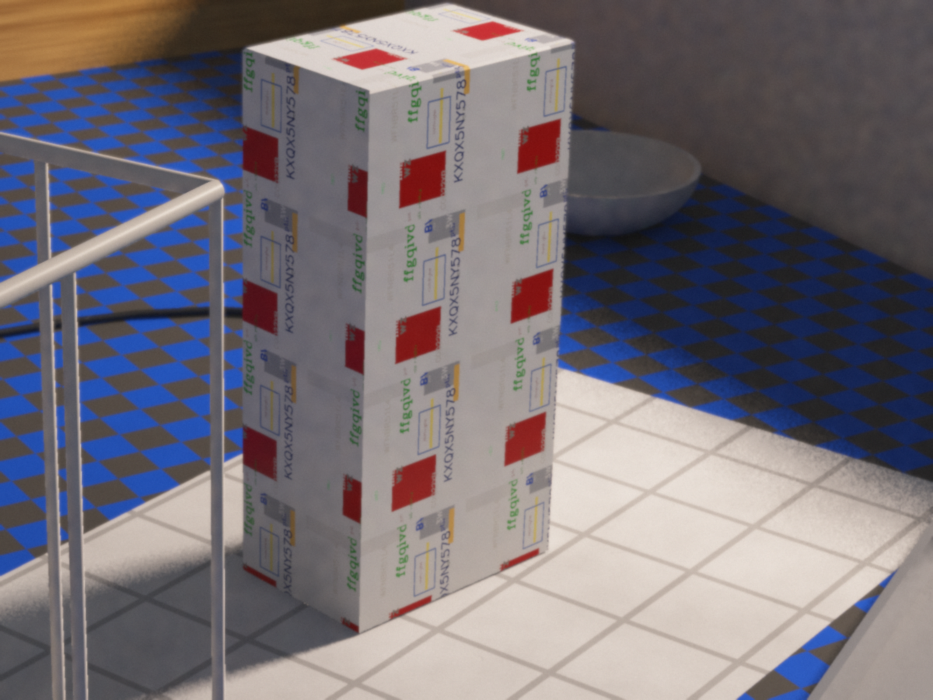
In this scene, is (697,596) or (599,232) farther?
(599,232)

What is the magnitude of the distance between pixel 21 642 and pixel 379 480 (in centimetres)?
12.5

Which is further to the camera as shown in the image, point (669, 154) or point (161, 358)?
point (669, 154)

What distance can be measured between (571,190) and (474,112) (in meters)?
0.431

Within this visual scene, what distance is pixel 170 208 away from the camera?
0.525 metres

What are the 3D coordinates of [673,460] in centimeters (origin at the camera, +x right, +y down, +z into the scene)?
(7.7, 4.1, 93.4)

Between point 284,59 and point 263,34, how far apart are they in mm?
674

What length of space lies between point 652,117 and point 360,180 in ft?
1.841

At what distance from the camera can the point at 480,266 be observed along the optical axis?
792mm

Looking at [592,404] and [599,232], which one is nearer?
[592,404]

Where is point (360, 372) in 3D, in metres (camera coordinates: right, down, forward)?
(-0.033, 0.007, 0.770)

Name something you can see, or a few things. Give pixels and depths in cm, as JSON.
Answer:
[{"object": "box", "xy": [401, 306], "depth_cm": 77.1}]

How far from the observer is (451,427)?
0.806 m

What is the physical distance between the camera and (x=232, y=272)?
3.597ft

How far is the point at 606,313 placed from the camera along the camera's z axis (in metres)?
1.068

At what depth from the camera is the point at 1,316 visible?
1.041 meters

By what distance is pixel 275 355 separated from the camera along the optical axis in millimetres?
798

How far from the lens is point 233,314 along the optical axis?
1049 mm
